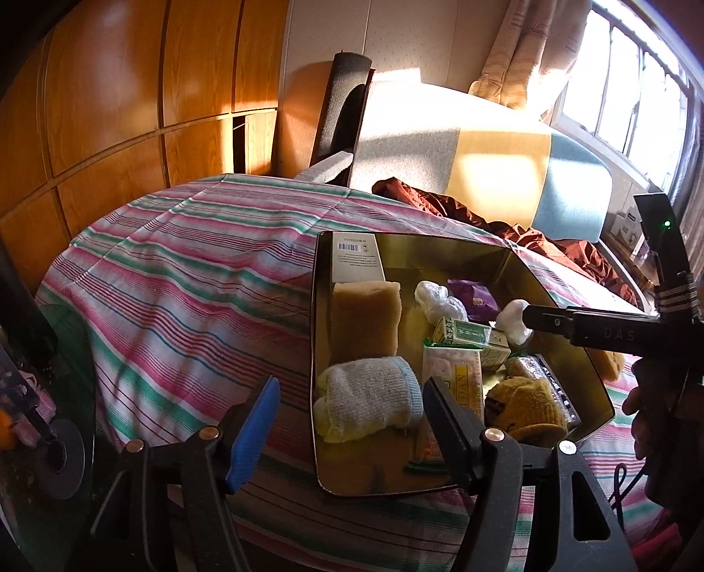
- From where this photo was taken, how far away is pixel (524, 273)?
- 12.1in
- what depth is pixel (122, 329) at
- 8.8in
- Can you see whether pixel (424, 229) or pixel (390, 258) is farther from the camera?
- pixel (424, 229)
